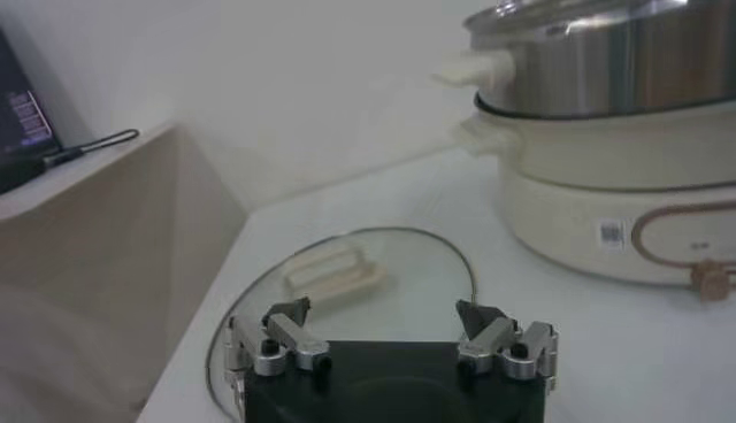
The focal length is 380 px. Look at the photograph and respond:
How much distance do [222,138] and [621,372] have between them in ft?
2.115

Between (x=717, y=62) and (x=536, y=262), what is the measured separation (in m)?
0.209

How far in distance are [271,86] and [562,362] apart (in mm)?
567

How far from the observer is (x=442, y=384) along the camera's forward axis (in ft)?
0.453

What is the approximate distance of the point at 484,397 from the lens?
0.132 metres

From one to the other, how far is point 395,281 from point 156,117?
1.708ft

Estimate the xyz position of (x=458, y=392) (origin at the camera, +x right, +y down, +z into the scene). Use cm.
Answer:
(3.1, 6.4, 13.4)

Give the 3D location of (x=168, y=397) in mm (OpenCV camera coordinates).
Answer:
(-191, 174, 355)

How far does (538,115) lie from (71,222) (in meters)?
0.837

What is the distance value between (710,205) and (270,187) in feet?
2.040

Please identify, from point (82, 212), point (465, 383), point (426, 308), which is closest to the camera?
point (465, 383)

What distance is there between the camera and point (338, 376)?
14.4cm

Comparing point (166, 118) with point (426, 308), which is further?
point (166, 118)

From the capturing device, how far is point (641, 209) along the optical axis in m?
0.268

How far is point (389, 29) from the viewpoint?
1.938 feet

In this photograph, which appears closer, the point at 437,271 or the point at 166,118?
the point at 437,271

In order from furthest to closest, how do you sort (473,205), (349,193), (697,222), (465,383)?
(349,193) → (473,205) → (697,222) → (465,383)

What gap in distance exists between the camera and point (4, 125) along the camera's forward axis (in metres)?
0.592

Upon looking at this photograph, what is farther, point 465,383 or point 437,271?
point 437,271

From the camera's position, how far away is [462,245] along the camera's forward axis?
16.77 inches

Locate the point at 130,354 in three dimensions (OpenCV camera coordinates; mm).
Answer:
(-567, 335, 888)

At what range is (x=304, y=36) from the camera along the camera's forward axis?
59.5cm

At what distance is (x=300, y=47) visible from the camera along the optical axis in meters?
0.602
